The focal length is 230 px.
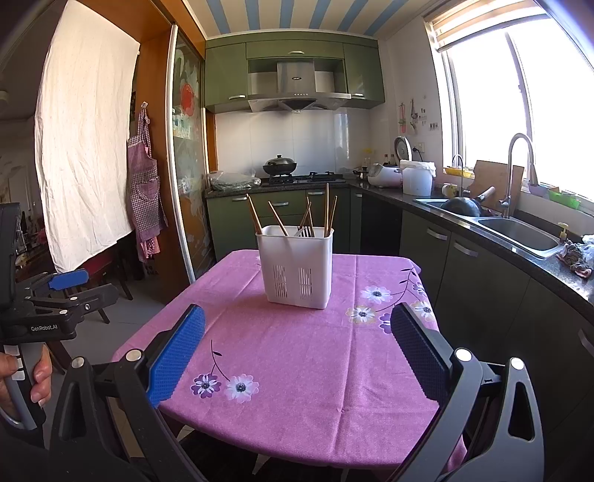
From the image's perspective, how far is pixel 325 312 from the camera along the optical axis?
45.2 centimetres

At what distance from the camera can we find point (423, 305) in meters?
0.429

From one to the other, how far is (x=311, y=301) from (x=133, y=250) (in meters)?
2.294

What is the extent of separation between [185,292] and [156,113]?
1.306m

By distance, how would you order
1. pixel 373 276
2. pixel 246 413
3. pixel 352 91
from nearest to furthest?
pixel 246 413 → pixel 373 276 → pixel 352 91

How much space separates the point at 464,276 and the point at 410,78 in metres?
1.801

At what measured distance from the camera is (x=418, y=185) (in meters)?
1.258

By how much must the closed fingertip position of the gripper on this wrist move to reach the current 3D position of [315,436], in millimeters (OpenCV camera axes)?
(23, 198, 76)

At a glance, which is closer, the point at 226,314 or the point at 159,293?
the point at 226,314

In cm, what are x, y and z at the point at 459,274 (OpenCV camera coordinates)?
(62.5, 11.5, 70.2)

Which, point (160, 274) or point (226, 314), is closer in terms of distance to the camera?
point (226, 314)

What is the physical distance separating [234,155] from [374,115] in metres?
1.608

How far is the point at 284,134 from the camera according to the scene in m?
2.251

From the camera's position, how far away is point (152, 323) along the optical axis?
415 mm

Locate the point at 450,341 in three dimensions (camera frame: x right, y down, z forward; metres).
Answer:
(0.655, 0.409, 0.740)

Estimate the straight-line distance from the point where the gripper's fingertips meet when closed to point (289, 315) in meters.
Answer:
0.336

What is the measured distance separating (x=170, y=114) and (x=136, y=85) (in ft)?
1.732

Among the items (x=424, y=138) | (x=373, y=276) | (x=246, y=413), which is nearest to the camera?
(x=246, y=413)

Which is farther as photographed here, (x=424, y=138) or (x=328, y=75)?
(x=328, y=75)

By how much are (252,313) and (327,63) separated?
8.031ft

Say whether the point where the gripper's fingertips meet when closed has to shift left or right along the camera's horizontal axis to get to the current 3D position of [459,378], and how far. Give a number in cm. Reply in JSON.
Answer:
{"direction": "right", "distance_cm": 5.0}

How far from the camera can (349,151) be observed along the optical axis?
237.3 centimetres

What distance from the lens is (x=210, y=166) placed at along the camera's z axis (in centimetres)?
209.7

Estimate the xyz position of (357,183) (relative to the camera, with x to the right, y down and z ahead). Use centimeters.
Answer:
(55.3, -54.2, 192.2)

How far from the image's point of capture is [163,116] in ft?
3.675

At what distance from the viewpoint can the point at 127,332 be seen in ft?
4.227

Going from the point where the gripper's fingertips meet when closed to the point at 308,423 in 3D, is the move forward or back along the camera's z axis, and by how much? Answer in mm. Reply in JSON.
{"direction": "forward", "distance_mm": 97}
